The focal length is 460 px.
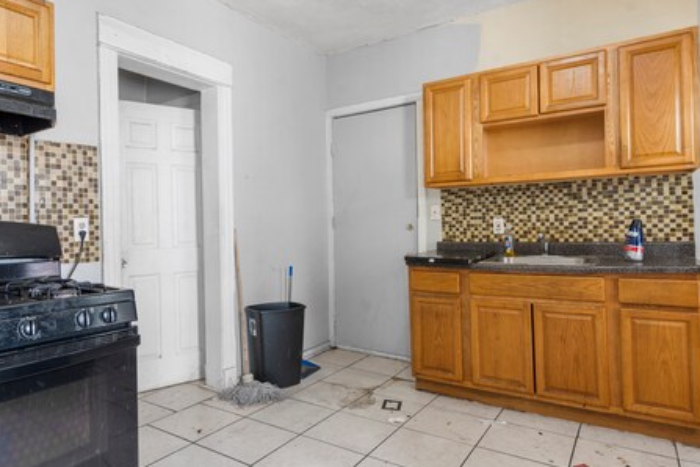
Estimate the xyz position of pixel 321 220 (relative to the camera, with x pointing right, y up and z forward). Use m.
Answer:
(-0.29, 0.13, 4.31)

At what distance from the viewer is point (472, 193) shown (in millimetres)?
3729

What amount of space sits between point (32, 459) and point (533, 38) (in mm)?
3783

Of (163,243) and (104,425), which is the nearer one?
(104,425)

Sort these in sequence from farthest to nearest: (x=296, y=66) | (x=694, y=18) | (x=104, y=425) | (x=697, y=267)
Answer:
(x=296, y=66) → (x=694, y=18) → (x=697, y=267) → (x=104, y=425)

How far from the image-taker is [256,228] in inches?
139

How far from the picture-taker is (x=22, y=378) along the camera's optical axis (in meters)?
1.29

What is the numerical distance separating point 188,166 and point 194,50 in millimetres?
861

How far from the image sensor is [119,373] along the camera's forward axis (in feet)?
5.15

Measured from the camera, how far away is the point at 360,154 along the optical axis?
13.9 ft

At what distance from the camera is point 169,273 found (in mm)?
3254

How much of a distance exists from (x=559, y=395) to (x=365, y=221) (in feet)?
6.66

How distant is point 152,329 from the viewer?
3.10 metres

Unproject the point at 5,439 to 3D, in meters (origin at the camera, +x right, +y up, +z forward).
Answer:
(-1.04, -0.62, 1.26)

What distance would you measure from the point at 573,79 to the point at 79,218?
3.08 meters

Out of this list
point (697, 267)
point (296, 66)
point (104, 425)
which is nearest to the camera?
point (104, 425)

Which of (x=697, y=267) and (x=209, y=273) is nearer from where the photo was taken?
(x=697, y=267)

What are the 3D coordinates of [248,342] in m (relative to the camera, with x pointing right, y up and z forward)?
(-0.76, -0.80, 3.29)

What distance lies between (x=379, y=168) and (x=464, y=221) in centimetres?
89

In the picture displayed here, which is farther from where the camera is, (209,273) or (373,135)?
(373,135)

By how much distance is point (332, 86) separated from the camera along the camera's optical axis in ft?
14.3

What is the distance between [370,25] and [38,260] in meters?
3.04

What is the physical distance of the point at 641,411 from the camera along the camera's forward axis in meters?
2.68
